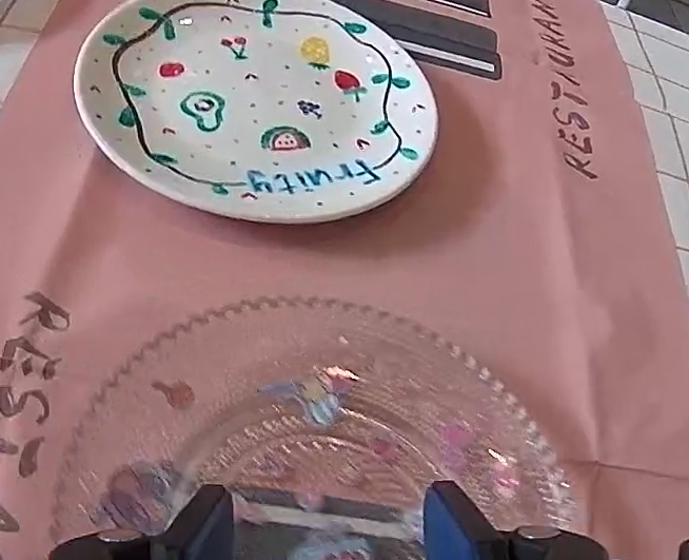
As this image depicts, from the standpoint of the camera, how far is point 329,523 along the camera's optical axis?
21.9 centimetres

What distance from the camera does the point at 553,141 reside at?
0.351m

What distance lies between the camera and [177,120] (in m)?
0.292

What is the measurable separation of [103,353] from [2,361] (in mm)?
32

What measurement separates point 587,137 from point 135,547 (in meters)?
0.318

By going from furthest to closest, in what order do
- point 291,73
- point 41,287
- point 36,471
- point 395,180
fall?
point 291,73
point 395,180
point 41,287
point 36,471

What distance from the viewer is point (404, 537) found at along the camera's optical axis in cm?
22.2

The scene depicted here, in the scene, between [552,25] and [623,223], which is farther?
[552,25]

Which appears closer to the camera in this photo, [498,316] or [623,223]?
[498,316]

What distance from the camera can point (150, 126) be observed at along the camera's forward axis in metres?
0.287

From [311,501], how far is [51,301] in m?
0.103

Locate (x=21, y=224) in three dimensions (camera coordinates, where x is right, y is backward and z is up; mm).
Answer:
(-110, -253, 20)

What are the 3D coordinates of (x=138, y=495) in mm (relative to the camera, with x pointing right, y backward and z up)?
(-58, -210, -60)

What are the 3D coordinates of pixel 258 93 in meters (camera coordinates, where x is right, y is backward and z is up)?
(-0.034, -0.311, 0.076)

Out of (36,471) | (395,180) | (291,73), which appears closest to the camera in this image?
(36,471)

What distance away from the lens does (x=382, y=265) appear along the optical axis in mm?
281

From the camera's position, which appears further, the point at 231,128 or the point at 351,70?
the point at 351,70

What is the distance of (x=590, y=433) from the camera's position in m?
0.261

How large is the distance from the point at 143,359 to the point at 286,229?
7.4cm

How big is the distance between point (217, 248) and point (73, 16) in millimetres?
145

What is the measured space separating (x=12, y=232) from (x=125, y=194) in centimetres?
4.3

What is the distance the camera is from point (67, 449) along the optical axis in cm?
21.1

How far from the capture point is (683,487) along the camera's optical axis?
257 mm
